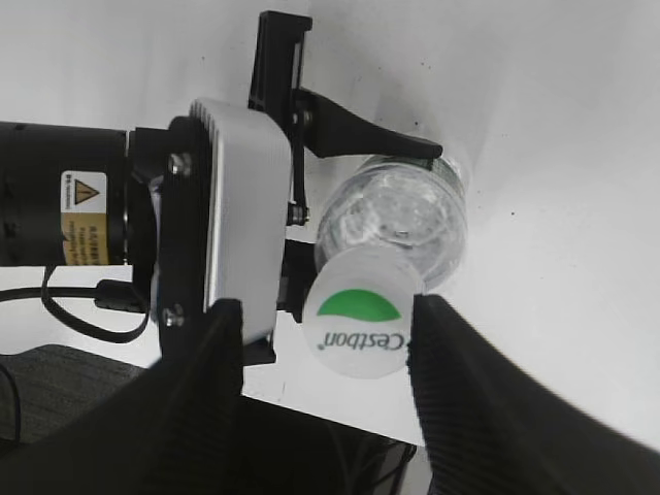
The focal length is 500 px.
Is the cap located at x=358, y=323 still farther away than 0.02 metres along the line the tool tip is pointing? No.
